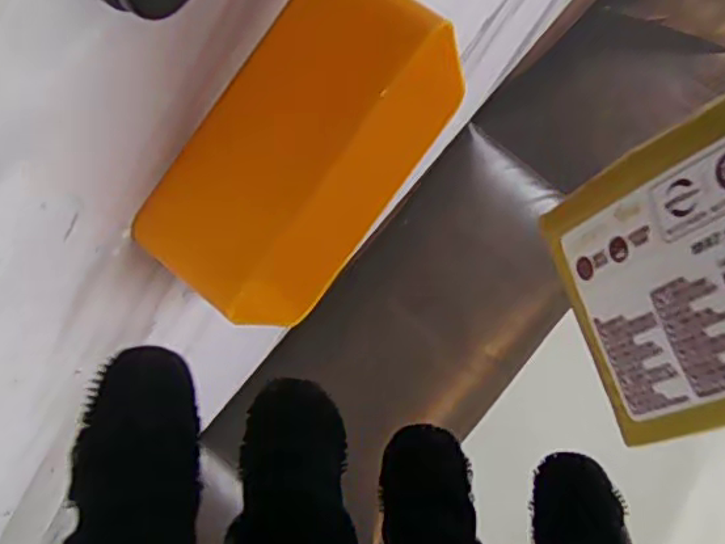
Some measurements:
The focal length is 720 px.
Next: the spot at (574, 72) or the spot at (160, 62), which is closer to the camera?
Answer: the spot at (160, 62)
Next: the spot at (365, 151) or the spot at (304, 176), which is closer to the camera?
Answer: the spot at (304, 176)
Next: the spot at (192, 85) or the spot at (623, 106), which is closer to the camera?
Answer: the spot at (192, 85)
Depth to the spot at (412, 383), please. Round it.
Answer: 0.63 meters
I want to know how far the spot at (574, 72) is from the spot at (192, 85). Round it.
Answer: 0.54 meters
